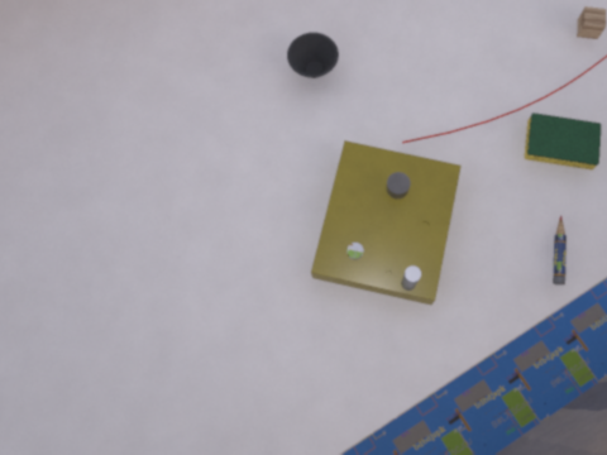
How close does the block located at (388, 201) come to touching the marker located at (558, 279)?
Roughly 164 mm.

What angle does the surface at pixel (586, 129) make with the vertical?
Roughly 90 degrees.

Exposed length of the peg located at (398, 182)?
Roughly 24 mm.

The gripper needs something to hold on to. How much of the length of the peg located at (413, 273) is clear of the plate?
Roughly 68 mm.

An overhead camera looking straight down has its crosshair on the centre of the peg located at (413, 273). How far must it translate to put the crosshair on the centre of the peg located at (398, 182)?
Roughly 146 mm.

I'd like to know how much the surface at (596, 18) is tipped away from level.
Roughly 1 degree.

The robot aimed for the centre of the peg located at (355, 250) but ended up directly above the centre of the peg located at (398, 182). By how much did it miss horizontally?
Roughly 118 mm.

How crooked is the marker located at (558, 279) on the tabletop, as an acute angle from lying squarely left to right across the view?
Roughly 82 degrees.

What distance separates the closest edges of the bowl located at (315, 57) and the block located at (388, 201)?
Roughly 116 mm.

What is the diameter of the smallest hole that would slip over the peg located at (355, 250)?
Roughly 23 mm.

